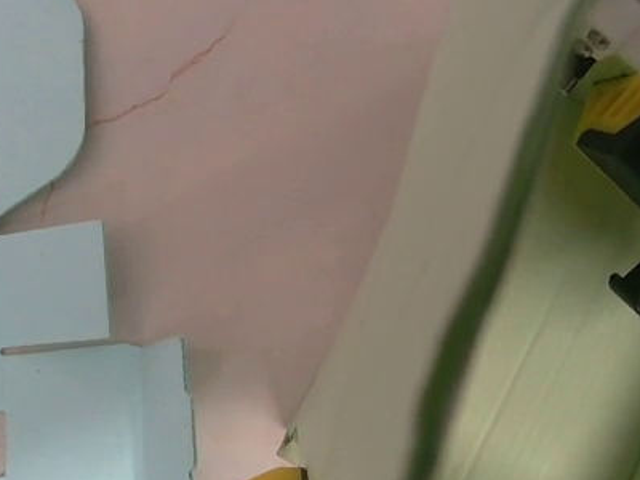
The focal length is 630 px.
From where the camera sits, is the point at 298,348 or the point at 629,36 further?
the point at 298,348

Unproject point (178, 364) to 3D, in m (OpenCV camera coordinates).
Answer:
(-0.044, 0.039, 0.195)

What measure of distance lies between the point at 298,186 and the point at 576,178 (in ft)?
0.30

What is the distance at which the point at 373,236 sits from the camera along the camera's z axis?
0.21 metres

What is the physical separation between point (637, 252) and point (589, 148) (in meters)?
0.06

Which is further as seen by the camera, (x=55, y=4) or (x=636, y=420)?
(x=55, y=4)

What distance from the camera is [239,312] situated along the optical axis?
202 mm

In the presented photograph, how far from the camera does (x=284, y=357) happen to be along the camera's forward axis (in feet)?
0.65

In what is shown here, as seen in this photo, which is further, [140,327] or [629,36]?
[140,327]

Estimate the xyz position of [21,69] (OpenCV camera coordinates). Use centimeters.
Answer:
(-10.4, -5.9, 21.9)

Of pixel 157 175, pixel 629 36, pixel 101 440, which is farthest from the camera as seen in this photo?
pixel 157 175

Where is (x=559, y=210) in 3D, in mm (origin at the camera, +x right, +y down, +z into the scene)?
(78, -10, 208)

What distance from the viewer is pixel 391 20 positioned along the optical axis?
226 mm

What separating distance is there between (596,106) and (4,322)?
19.5 cm

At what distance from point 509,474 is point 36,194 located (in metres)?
0.18

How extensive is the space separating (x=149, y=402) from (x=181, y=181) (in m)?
0.07

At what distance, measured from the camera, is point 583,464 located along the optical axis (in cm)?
19.4

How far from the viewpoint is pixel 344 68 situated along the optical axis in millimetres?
222

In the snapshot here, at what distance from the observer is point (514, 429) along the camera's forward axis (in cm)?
19.5

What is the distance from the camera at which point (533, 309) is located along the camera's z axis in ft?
0.66

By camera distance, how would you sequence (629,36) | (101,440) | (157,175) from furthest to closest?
(157,175) > (101,440) > (629,36)

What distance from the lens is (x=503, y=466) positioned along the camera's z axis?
0.19 meters
